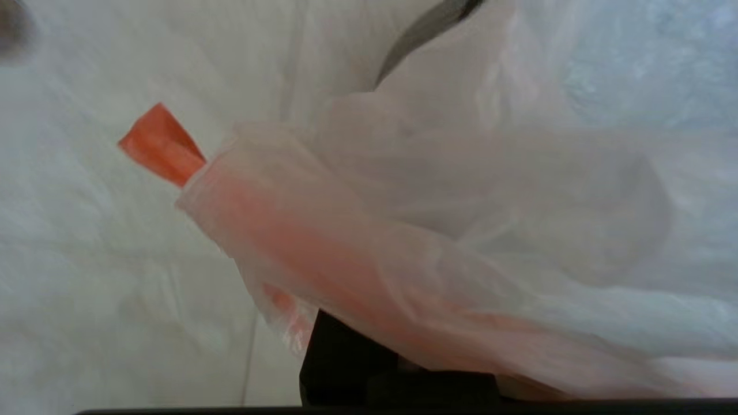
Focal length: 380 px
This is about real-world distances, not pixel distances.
The direct distance between the spot at (144, 331) and the spot at (169, 49) works out to 0.28 m.
The distance separating the spot at (200, 282) and the spot at (169, 359) is roughly 0.11 m.
From where the picture was taken, the spot at (200, 282) is about 0.38 m away.
Seen from the camera, the spot at (144, 331) lies at a depth of 0.39 m.
